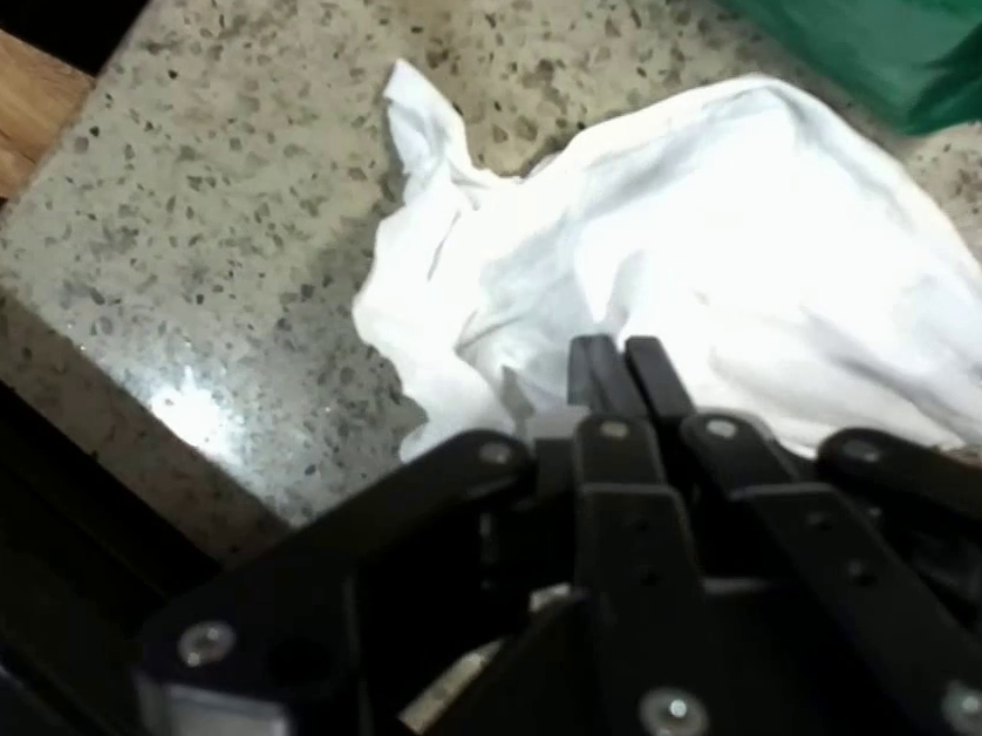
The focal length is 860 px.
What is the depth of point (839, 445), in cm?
11.9
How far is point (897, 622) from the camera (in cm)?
7.9
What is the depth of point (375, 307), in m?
0.186
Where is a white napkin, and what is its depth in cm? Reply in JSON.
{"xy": [720, 230], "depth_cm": 18.4}
